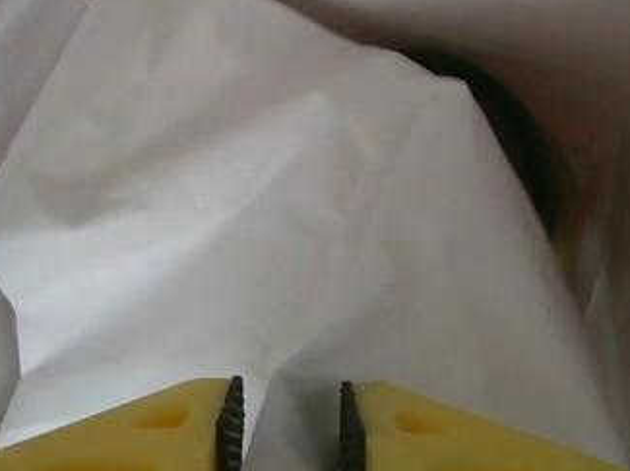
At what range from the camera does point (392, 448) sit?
0.076 m

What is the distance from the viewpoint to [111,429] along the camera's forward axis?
79 millimetres

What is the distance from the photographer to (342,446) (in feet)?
0.294

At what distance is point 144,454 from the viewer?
0.243ft

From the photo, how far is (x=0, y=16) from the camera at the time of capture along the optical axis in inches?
4.51

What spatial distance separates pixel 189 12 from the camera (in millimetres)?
134

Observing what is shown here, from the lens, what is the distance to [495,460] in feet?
0.246

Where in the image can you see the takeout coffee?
[518,138]

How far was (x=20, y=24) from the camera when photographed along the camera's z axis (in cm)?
12.0
